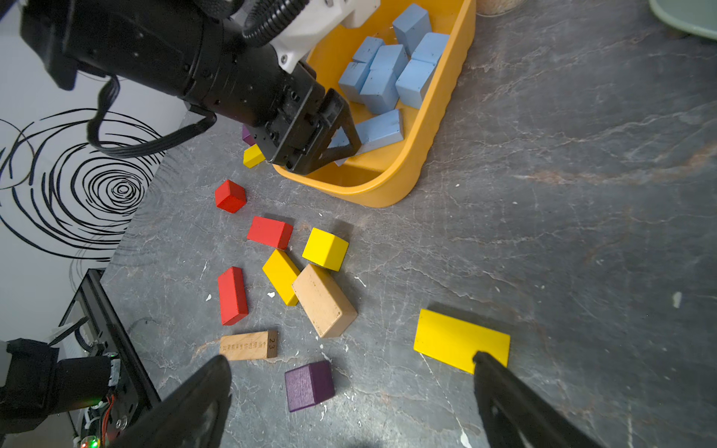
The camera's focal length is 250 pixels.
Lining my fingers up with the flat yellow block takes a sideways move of 7.4 cm to the right.
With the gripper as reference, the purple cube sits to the left.
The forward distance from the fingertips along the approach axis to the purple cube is 6.6 cm.
